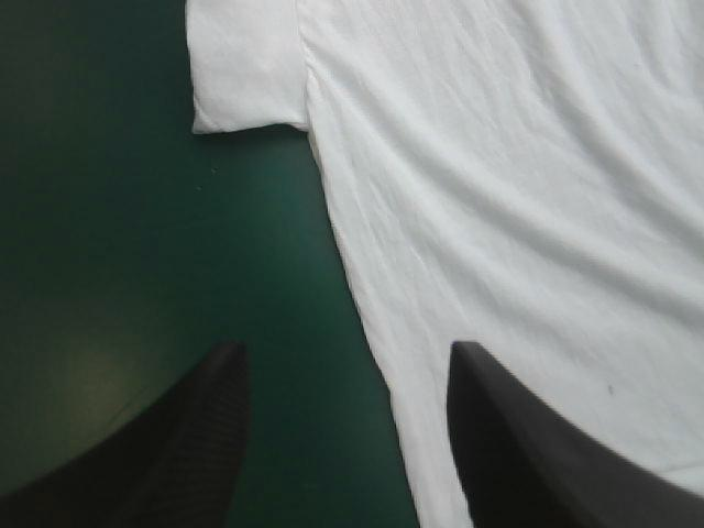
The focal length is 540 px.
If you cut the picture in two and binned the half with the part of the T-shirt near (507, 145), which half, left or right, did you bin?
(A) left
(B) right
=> B
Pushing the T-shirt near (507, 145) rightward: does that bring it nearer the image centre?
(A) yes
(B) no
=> B
